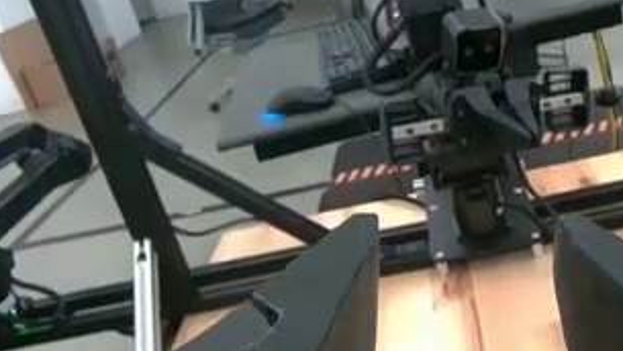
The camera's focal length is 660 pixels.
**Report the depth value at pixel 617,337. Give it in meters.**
Somewhere near 0.078 meters.

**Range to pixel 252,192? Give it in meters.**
It's 0.737 meters away.

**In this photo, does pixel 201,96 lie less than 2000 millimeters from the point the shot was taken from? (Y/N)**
N.

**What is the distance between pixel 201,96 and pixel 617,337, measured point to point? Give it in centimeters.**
They're about 470.8 centimeters apart.

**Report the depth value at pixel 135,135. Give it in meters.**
Around 0.719 meters.

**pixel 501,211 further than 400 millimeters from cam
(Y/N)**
Y.

